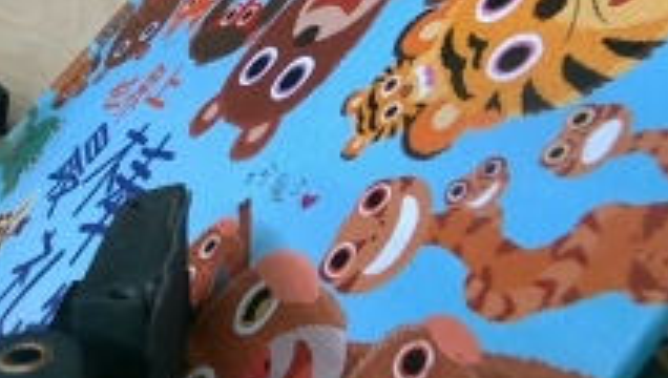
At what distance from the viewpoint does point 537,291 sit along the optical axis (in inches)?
2.76

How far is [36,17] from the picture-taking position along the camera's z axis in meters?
0.33

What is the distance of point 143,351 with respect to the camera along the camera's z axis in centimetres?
7.2

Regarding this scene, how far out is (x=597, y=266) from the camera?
68mm

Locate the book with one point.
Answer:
(467,137)

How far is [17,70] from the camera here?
31.2cm
